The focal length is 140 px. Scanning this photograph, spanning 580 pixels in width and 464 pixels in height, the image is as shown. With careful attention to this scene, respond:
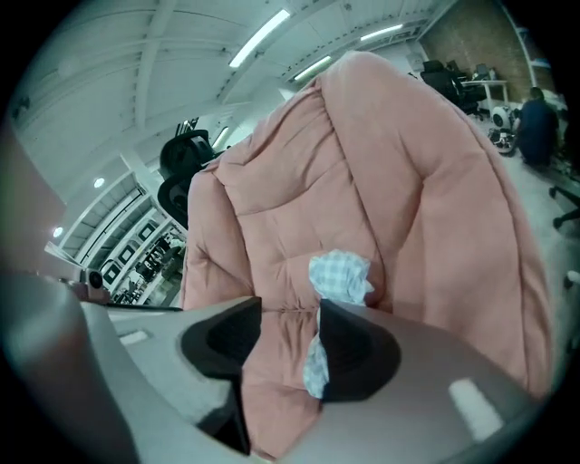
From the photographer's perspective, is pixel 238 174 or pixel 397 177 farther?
pixel 238 174

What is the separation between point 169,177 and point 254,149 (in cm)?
43.5

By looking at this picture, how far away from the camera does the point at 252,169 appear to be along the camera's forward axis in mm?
335

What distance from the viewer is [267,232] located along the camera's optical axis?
0.379 m

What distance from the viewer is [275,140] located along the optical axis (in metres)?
0.283

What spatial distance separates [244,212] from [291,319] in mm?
340

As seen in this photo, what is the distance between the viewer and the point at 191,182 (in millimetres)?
438

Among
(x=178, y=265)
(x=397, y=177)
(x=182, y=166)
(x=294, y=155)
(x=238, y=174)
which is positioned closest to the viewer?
(x=397, y=177)

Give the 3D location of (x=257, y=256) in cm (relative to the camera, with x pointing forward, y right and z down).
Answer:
(39.6, -9.6, 7.2)

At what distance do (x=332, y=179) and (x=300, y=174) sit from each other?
74 millimetres

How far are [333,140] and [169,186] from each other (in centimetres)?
62.6

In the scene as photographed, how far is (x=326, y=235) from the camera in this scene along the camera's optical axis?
292 mm

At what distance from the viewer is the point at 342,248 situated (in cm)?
27.3

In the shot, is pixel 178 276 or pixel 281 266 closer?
pixel 281 266

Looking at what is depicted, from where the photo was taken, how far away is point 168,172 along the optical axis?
44.0 cm

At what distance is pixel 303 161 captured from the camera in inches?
11.00

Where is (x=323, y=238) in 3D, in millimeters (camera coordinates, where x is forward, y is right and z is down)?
(299, 75, 15)

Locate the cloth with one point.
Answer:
[339, 273]
